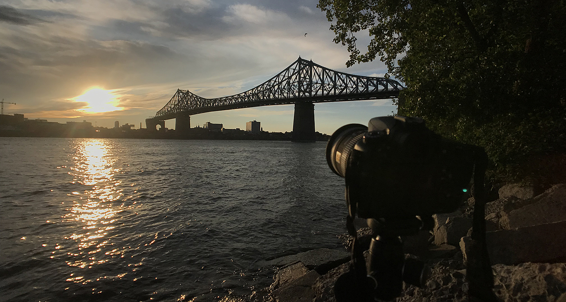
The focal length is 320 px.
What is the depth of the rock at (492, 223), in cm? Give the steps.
Edges: (492, 212), (492, 231)
Physical span: about 22.3 cm
Span in pixels = 231 - 212 = 19 px
Distance = focal length * physical span / span in pixels = 320 * 22.3 / 19 = 375.6 cm
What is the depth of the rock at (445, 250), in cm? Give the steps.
Edges: (427, 253), (459, 250)
Physical span: about 39.8 cm
Span in pixels = sqrt((459 - 427)^2 + (253 - 250)^2) = 32 px
Distance = focal length * physical span / span in pixels = 320 * 39.8 / 32 = 398.0 cm
